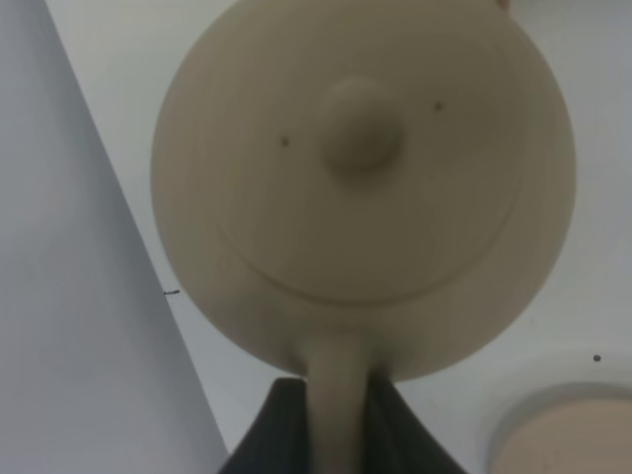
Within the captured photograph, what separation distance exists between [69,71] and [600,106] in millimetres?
209

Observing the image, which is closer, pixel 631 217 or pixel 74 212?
pixel 631 217

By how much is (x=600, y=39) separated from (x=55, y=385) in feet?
0.822

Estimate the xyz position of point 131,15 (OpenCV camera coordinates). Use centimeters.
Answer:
(-7.3, -8.7, 24.7)

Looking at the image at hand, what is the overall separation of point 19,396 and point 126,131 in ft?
0.401

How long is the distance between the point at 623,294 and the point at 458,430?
8.4 cm

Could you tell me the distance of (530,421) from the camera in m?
0.241

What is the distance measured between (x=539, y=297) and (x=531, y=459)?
0.215ft

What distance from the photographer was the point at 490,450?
0.249m

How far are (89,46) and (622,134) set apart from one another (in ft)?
0.670

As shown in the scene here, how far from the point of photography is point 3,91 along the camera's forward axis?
0.258 meters

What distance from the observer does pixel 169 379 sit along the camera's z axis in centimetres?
29.8

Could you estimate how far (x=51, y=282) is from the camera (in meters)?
0.271

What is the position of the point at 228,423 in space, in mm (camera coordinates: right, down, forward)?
(-42, 89, 299)

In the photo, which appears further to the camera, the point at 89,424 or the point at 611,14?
the point at 89,424

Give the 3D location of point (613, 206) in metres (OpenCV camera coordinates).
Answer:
(0.097, -0.010, 0.206)

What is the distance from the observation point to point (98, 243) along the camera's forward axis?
278mm

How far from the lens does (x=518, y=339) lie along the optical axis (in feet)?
0.767

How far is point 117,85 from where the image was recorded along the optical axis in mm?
260

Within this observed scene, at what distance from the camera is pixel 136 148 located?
26.7 cm

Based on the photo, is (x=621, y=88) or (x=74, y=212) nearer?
(x=621, y=88)
